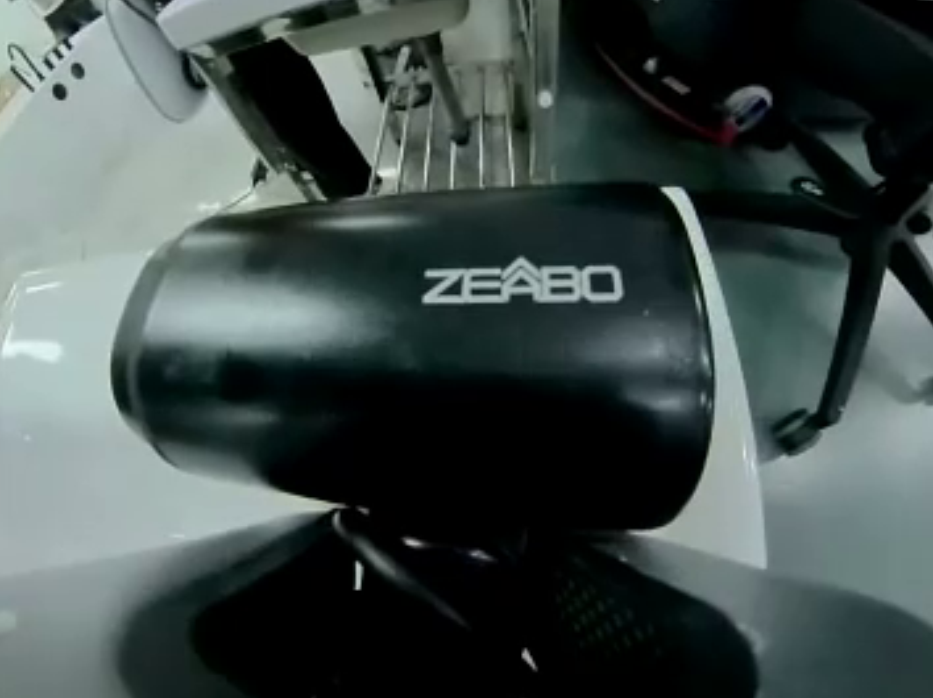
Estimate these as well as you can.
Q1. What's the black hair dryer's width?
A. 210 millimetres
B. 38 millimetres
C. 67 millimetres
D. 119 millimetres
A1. C

